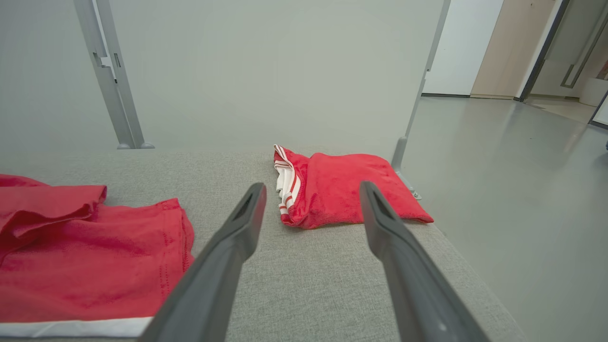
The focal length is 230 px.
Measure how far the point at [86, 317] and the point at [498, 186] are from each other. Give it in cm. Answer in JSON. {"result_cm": 198.9}
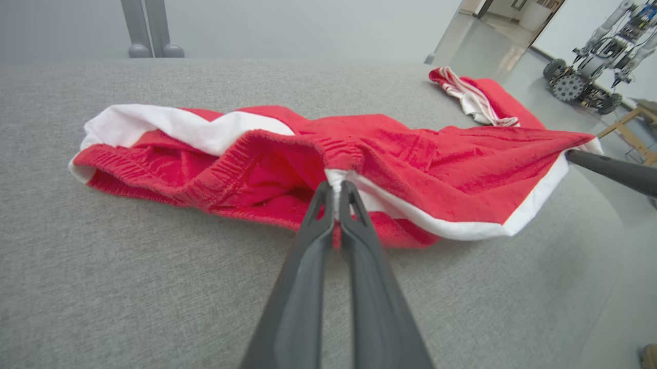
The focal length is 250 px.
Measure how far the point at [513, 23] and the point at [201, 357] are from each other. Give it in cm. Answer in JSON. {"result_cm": 543.5}
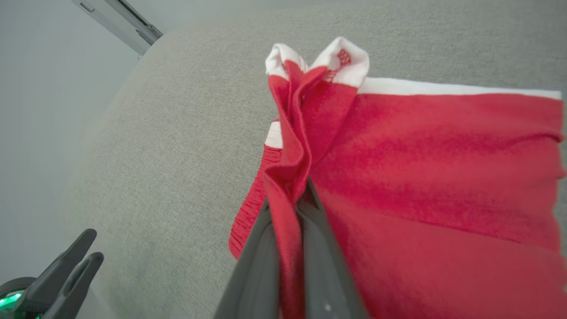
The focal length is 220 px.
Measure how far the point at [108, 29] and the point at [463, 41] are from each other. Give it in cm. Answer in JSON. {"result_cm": 98.4}
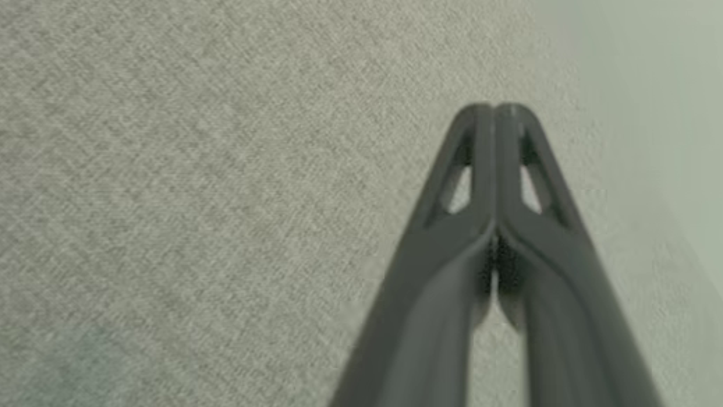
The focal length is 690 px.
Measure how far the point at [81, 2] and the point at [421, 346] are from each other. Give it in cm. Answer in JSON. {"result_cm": 14.5}
